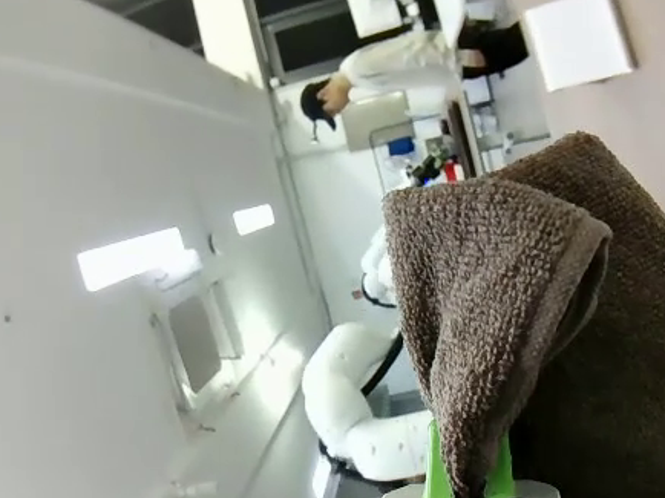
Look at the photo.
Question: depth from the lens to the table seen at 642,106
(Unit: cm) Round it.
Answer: 56 centimetres.

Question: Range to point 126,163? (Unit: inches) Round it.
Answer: Point 126,163 sits about 115 inches away.

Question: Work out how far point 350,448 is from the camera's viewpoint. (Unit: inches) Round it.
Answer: Its depth is about 38 inches.

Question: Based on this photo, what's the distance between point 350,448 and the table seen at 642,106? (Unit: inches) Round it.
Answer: Just about 29 inches.

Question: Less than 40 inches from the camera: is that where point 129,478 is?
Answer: No

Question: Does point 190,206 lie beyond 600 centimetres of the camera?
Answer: No

